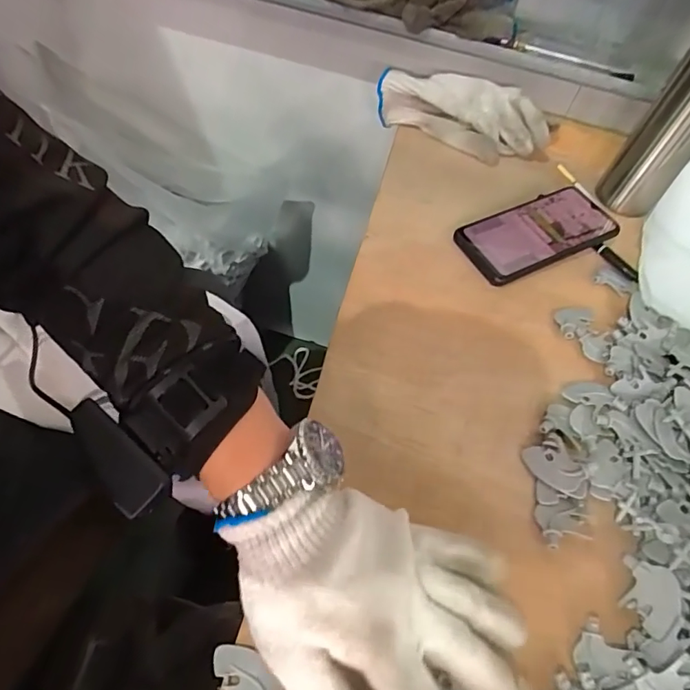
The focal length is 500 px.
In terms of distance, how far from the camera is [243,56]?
0.644 metres

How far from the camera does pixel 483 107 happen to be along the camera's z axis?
1.884 ft

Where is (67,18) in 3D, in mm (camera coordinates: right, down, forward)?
(-363, -427, 651)

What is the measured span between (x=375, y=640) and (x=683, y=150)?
563 millimetres

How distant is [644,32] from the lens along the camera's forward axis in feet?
1.978

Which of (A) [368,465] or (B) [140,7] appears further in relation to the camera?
(B) [140,7]

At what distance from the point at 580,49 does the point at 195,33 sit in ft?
1.567

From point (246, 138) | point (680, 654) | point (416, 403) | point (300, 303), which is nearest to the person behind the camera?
point (680, 654)

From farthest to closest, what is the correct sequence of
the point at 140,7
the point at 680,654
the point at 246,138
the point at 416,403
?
the point at 246,138 → the point at 140,7 → the point at 416,403 → the point at 680,654

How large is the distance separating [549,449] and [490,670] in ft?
0.528

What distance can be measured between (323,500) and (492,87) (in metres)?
0.516

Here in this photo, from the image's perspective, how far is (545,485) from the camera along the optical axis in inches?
14.36

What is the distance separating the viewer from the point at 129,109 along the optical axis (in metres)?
0.738

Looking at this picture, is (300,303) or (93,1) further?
(300,303)

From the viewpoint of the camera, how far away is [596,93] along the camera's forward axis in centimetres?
59.2

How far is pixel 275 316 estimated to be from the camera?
107.7 centimetres

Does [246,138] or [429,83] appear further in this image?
[246,138]

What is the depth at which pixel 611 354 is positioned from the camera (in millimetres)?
439

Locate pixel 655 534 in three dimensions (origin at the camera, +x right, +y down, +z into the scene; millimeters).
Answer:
(213, 130, 340)

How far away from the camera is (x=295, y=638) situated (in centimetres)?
24.9

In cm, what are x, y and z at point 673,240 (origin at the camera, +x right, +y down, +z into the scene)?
(34.1, -10.8, 51.5)

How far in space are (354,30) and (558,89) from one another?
0.252m

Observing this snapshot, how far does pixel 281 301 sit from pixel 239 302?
9.5 cm
